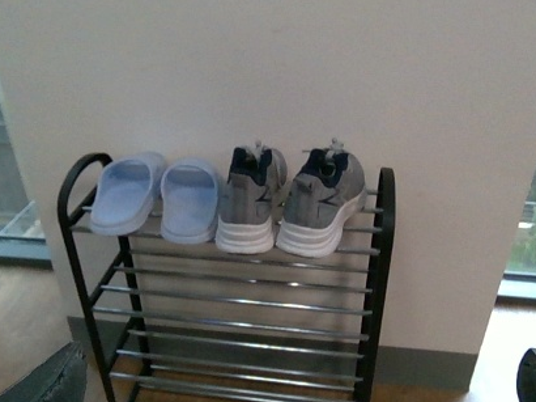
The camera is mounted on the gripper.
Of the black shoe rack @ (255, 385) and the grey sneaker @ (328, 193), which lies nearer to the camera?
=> Pretty sure it's the grey sneaker.
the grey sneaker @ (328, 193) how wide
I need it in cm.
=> Close to 8.9 cm.
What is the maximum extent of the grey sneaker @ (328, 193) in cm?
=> Best guess, 15.3 cm.
